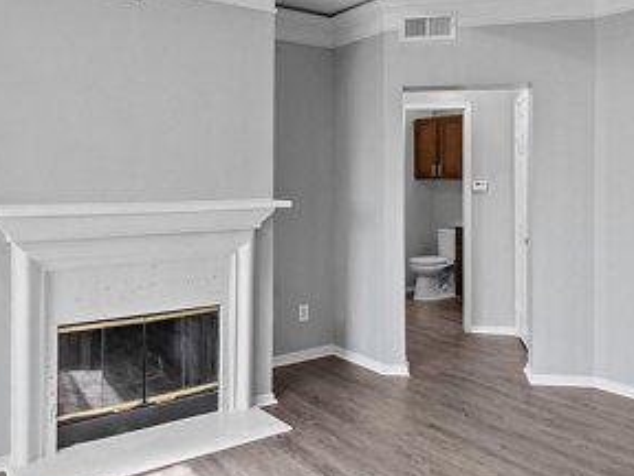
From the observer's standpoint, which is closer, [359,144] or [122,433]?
[122,433]

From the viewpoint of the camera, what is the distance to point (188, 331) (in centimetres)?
380

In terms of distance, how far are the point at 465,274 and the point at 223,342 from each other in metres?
2.68

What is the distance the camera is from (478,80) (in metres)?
4.32

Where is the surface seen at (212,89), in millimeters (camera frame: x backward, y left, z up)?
(-3674, 613, 877)

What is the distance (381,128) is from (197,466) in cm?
248

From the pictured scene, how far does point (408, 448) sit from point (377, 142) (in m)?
2.07

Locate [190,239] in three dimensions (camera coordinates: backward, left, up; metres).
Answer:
(-3.63, 0.72, 0.01)

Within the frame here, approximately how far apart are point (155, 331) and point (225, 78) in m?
1.51

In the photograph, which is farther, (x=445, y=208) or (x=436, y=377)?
(x=445, y=208)

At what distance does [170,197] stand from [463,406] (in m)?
2.17

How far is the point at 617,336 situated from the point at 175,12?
11.2 ft

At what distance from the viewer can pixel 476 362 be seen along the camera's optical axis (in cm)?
493

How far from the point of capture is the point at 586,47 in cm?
412

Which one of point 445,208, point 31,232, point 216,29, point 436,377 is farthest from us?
point 445,208

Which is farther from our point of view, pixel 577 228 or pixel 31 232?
pixel 577 228

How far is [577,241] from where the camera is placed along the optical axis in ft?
14.0

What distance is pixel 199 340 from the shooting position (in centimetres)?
384

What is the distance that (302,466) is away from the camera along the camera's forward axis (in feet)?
10.7

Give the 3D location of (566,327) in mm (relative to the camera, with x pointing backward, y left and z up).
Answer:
(-4374, -1666, -577)

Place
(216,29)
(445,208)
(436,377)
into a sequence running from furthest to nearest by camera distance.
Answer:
(445,208), (436,377), (216,29)

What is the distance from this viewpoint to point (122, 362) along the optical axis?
11.6ft

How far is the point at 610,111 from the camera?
13.4 feet
